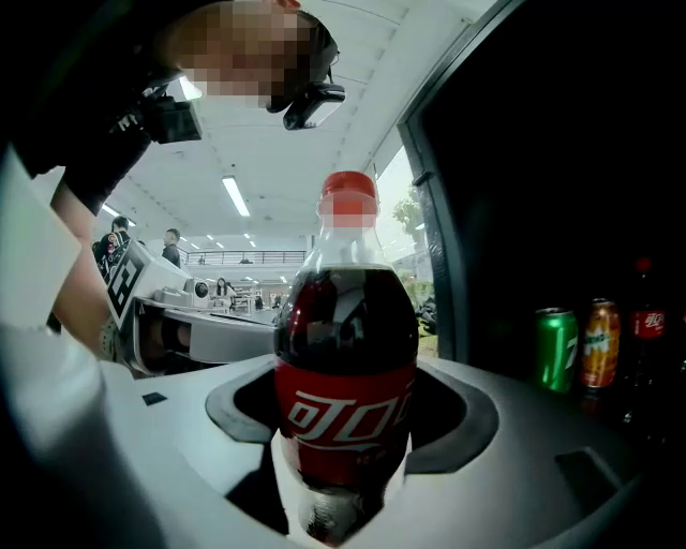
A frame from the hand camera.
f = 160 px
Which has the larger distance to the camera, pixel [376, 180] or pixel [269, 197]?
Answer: Pixel [269, 197]
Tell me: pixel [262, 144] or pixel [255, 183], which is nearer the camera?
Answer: Pixel [262, 144]
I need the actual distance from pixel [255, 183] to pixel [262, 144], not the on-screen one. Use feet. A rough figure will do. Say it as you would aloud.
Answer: Three feet
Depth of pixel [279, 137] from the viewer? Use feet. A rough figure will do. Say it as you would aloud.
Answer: Five feet
